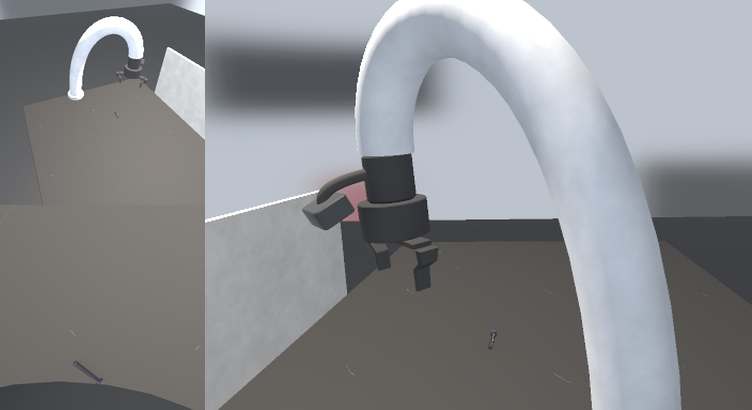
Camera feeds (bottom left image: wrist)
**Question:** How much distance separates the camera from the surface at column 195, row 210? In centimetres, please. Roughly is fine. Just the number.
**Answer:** 19

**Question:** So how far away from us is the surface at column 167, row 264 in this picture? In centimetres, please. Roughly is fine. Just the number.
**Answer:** 21

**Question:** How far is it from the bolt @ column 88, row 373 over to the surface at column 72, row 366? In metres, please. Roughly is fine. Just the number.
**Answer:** 0.02

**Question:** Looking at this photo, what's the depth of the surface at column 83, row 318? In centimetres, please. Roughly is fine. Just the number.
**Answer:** 25

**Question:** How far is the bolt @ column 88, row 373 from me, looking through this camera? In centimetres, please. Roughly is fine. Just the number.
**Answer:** 27

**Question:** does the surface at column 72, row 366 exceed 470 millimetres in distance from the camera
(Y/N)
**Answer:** N.

